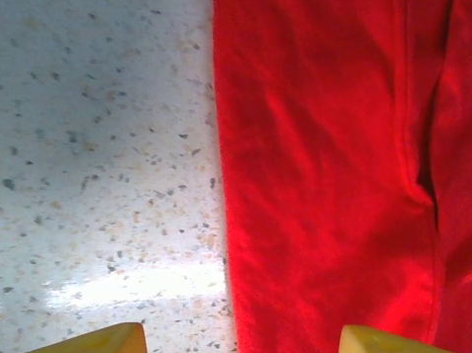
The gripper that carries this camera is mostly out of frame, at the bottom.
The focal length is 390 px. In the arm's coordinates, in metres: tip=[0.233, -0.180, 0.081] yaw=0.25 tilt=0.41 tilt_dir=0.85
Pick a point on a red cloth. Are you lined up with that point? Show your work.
Red cloth: at (346, 165)
Where the gripper would land: (184, 248)
Offset right in the picture ≈ 0.069 m
Offset up in the picture ≈ 0.032 m
Picture right, in the arm's axes = (cos(yaw), sin(yaw)) = (cos(0.25), sin(0.25)) = (0.969, 0.247)
Picture up, in the arm's axes = (-sin(yaw), cos(yaw)) = (-0.247, 0.969)
Move = offset right × picture right + offset up × picture up = 0.069 × (0.969, 0.247) + 0.032 × (-0.247, 0.969) = (0.059, 0.048) m
Goal = tip + move = (0.233, -0.180) + (0.059, 0.048) = (0.292, -0.132) m
Distance to move = √(0.059² + 0.048²) = 0.076 m
Lined up (within 0.02 m)? 0.076 ≥ 0.02, so no
